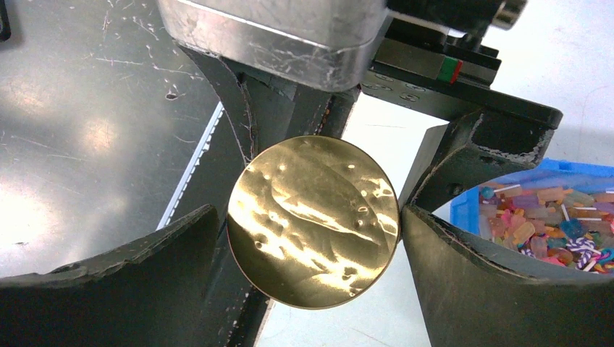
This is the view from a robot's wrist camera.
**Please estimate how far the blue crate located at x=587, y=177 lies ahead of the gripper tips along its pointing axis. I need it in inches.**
4.5 in

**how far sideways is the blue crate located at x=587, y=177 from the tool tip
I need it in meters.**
right: 0.284 m

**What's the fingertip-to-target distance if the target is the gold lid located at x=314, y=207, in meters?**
0.006 m

